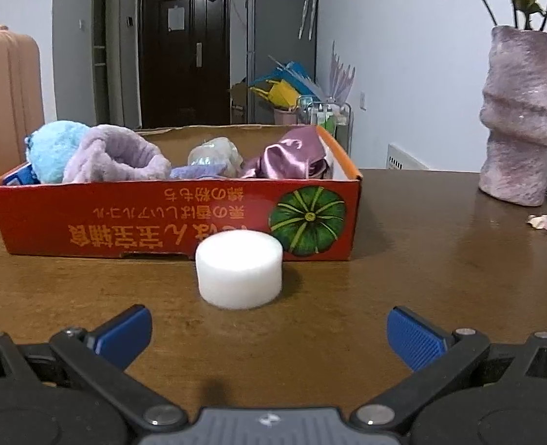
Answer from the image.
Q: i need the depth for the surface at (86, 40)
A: 2593 mm
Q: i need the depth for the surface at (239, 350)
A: 199 mm
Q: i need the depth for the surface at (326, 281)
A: 264 mm
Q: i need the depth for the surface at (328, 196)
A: 262 mm
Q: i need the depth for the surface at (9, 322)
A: 199 mm
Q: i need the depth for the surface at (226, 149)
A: 414 mm
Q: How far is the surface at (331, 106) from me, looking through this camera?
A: 1826 mm
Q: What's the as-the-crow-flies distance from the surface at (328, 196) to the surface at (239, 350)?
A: 127 mm
